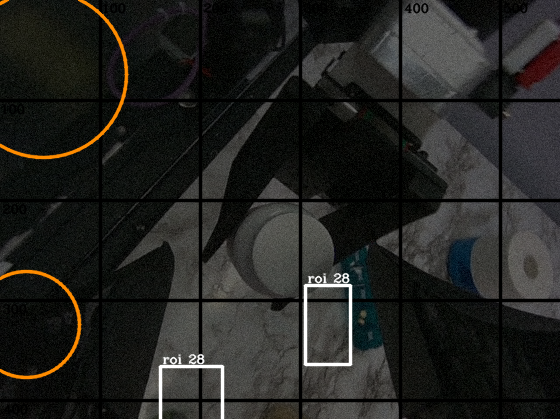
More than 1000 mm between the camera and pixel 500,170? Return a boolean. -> False
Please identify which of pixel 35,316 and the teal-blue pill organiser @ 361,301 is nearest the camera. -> That would be pixel 35,316.
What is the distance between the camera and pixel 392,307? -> Roughly 114 mm from the viewpoint.
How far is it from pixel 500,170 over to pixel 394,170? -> 699 mm
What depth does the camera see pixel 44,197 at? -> 395 mm or so.
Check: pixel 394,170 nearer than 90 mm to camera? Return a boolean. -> False
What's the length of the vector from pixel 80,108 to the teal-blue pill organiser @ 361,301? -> Roughly 454 mm.
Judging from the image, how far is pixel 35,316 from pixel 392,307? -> 100 mm or so.
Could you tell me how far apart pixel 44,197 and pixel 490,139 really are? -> Estimated: 777 mm.
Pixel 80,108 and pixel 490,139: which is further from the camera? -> Pixel 490,139, I'd say.
